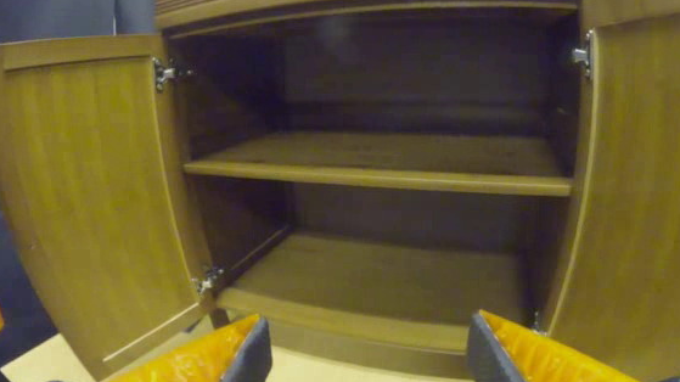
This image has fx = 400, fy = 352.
Pixel [387, 127] or pixel [640, 49], farther from camera?
Pixel [387, 127]
pixel [342, 192] vs pixel [533, 100], which is further away
Pixel [342, 192]
Estimate how far pixel [397, 248] lies from pixel [640, 49] in the physical scene.
68.6 cm
whether pixel [397, 248] is farther from the viewer than pixel [489, 68]
Yep
How far off is pixel [192, 304] from whoever took this picture?
61.9 cm
Could you tell me how far apart pixel [192, 304] and pixel [342, 192] really are?
42.3 cm
